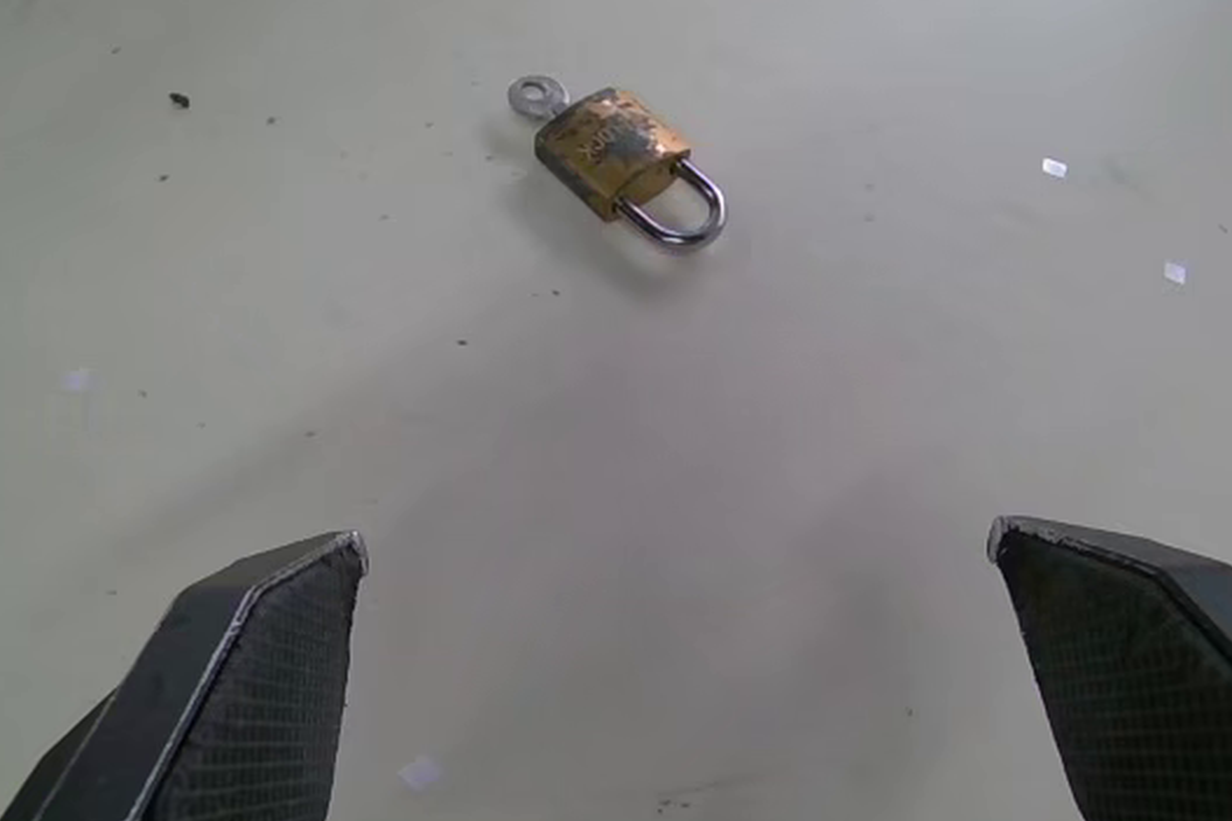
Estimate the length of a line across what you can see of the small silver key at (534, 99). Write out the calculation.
True size ≈ 1.1 cm
Opposite edges: (509, 99), (568, 99)
Apparent size = 568 − 509 = 59 px
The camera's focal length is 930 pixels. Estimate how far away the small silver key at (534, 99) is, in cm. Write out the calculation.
Distance from the camera = focal length × true size / apparent size = 930 × 1.1 / 59 = 17.3 cm
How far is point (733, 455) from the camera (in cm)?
14.5
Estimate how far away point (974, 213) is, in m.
0.17
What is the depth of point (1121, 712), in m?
0.08
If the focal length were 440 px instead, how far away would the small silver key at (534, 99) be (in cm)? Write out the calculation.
Distance from the camera = focal length × true size / apparent size = 440 × 1.1 / 59 = 8.2 cm
